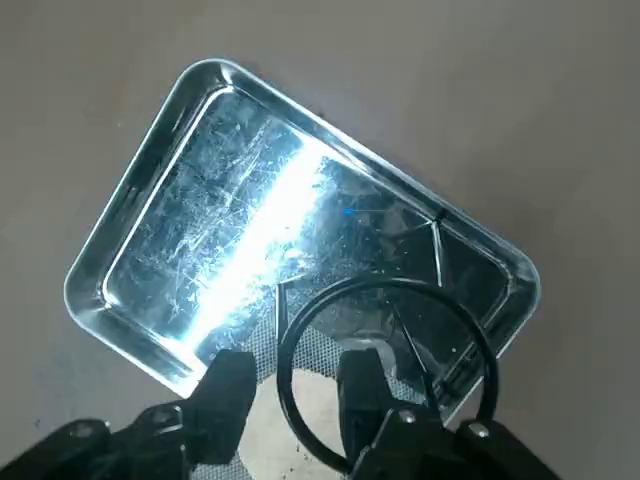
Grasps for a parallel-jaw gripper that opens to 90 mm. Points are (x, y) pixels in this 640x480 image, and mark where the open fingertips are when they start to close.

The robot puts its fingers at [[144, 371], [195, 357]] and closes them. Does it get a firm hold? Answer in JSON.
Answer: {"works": false, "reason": "off_balance"}

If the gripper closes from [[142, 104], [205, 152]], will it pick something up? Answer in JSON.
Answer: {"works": true}

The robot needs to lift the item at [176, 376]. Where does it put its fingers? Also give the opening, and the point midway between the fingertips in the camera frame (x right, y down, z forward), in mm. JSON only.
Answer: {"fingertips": [[275, 150], [319, 76]], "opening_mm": 55, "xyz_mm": [-17, -85, 252]}

